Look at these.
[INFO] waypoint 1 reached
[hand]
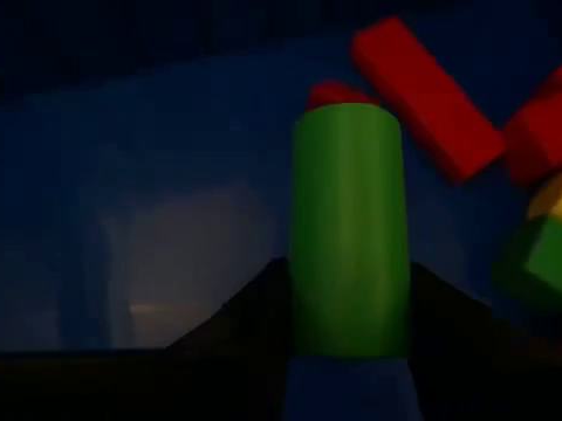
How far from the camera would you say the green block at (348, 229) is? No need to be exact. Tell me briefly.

Roughly 8cm from the viewpoint.

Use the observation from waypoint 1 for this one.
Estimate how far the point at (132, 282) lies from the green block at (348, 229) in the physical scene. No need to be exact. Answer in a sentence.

That's roughly 11cm.

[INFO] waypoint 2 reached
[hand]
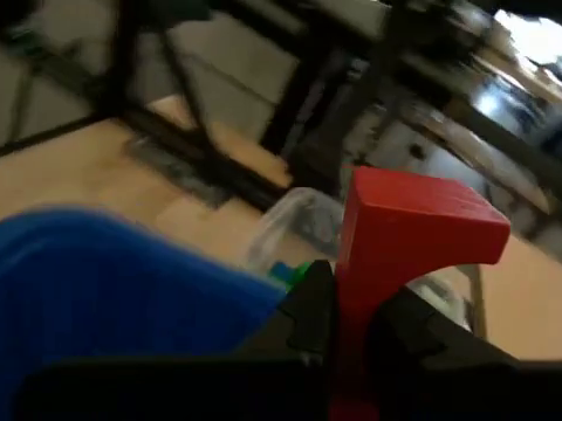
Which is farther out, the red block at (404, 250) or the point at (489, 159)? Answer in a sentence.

The more distant is the point at (489, 159).

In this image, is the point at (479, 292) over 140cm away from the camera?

no

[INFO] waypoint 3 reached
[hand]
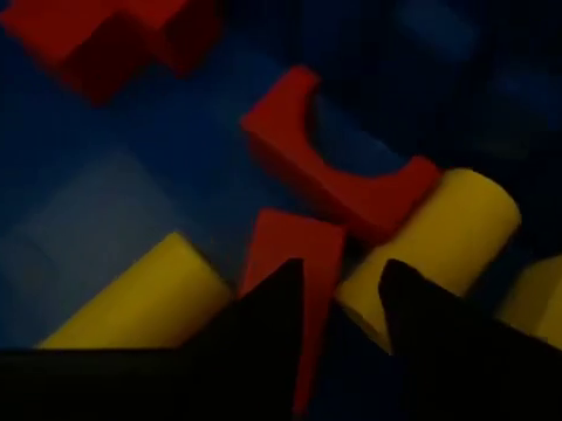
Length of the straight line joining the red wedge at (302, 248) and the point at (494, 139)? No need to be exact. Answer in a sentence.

It's about 6cm.

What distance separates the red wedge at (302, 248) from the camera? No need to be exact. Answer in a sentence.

The camera is 11cm from the red wedge at (302, 248).

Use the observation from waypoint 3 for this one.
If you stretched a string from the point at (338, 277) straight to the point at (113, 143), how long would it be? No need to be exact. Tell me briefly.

About 10cm, straight-line.

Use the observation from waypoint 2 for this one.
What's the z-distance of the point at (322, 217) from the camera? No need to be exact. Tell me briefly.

About 62cm from the camera.

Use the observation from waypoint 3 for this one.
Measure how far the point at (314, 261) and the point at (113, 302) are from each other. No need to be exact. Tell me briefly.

6cm or so.

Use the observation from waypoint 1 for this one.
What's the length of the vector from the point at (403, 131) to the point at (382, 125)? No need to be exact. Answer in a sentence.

My estimate is 11cm.

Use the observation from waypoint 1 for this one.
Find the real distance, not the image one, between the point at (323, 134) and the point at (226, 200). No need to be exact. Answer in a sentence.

They're about 9cm apart.

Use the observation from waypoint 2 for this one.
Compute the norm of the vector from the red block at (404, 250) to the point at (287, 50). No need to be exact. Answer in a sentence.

The distance is about 95cm.

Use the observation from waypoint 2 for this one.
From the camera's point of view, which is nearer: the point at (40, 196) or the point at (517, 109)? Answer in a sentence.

It looks like the point at (40, 196) is nearer.

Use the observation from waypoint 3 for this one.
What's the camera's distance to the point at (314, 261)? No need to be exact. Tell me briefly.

11cm.

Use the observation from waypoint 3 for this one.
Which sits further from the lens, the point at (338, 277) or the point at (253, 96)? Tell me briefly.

The point at (253, 96).

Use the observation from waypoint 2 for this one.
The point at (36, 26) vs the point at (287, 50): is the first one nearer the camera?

yes

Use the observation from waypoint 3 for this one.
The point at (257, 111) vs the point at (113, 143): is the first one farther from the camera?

no

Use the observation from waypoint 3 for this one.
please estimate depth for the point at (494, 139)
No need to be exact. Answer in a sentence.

It's about 11cm away.

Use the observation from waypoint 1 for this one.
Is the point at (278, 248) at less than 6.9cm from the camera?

no

